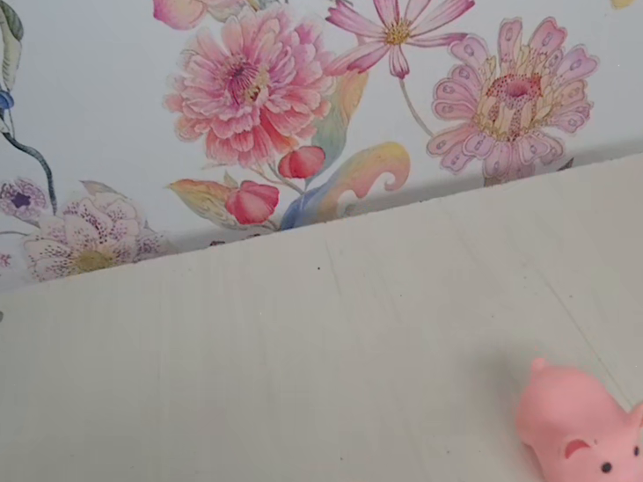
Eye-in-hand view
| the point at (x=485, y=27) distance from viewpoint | 472 millimetres |
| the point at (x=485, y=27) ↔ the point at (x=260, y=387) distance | 351 millimetres |
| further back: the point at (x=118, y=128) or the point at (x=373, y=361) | the point at (x=118, y=128) |
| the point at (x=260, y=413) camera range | 221 millimetres |
